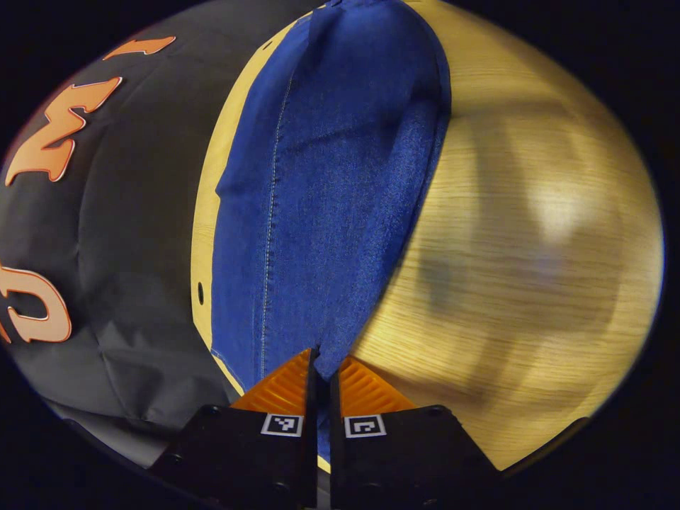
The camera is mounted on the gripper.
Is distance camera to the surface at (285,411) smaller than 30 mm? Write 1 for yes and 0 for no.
0
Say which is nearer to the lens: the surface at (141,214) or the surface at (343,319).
Should be the surface at (343,319).
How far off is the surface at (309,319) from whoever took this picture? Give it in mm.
I'd say 155 mm.
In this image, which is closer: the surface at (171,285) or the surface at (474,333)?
It's the surface at (474,333).
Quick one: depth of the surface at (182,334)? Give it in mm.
The camera is 568 mm from the surface at (182,334).
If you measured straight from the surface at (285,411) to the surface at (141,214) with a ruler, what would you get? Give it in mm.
Close to 658 mm.
